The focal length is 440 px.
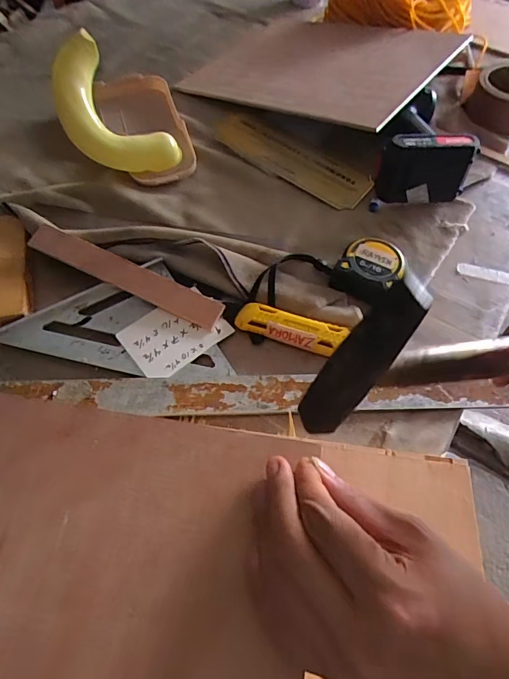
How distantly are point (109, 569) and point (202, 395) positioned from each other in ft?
0.632

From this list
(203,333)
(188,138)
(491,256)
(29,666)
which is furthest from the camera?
(188,138)

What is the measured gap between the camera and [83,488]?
0.777 feet

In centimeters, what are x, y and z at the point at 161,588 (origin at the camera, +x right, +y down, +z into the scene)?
(-4.5, 12.1, 21.1)

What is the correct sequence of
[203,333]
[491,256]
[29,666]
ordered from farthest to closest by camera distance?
[491,256]
[203,333]
[29,666]

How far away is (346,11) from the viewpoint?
2.397 feet

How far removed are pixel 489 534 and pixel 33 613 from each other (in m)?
1.140

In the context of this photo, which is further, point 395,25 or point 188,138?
point 395,25

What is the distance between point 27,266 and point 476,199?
54.9 centimetres

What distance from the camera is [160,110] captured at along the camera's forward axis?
0.633 metres

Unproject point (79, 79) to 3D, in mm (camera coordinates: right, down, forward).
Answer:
(-196, -291, 488)

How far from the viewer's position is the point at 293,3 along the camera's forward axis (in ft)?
2.852

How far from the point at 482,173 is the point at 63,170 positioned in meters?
0.557

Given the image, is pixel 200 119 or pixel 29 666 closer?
pixel 29 666

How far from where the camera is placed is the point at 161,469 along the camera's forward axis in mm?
244

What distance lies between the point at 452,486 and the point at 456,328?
0.568 ft

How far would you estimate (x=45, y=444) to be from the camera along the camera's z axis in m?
0.248

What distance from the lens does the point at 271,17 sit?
2.741ft

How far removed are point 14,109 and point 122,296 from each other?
43.8 centimetres

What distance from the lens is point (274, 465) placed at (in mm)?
231

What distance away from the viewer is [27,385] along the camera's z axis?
394 millimetres

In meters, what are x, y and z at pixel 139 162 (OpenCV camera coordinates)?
(-0.142, -0.217, 0.534)
